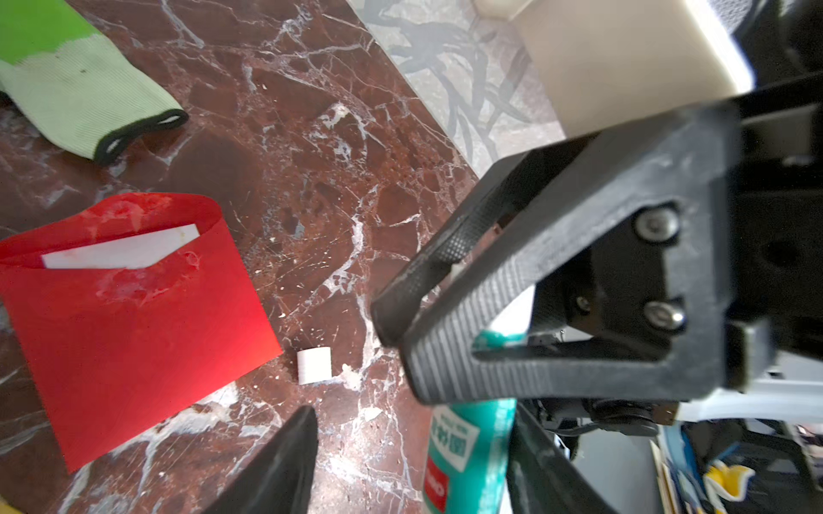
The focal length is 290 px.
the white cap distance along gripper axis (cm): 9.4
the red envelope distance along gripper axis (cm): 7.6
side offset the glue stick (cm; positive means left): -1.6
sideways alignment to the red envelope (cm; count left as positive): 16.6
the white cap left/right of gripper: left
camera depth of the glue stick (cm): 7.7
